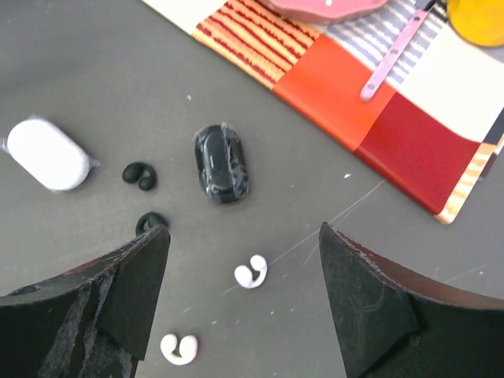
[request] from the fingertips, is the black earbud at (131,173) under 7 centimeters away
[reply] Nope.
